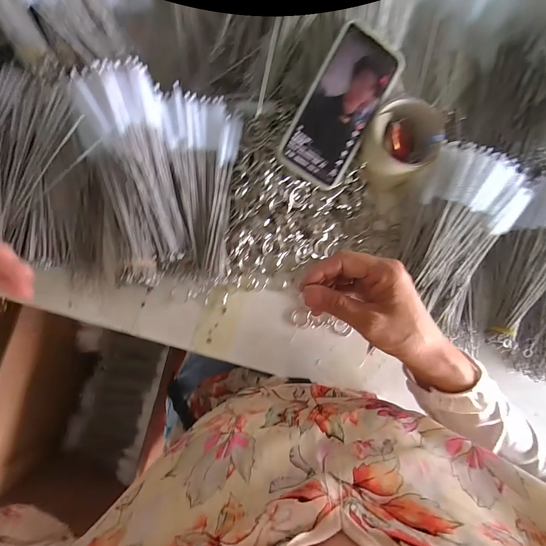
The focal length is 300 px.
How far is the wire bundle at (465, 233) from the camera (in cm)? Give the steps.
Edges: (502, 153), (439, 326)
Real size across the view ≈ 21.9 cm
Size in pixels = √((502 - 439)² + (326 - 153)²) = 184 px
Distance = focal length · real size / size in pixels = 300 · 21.9 / 184 = 35.7 cm
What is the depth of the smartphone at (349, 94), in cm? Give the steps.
Edges: (378, 36), (300, 177)
Real size across the view ≈ 18.0 cm
Size in pixels = √((378 - 300)² + (177 - 36)²) = 161 px
Distance = focal length · real size / size in pixels = 300 · 18.0 / 161 = 33.5 cm
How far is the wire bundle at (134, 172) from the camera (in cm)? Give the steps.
Edges: (104, 60), (156, 281)
Real size across the view ≈ 24.7 cm
Size in pixels = √((156 - 104)² + (281 - 60)²) = 227 px
Distance = focal length · real size / size in pixels = 300 · 24.7 / 227 = 32.6 cm
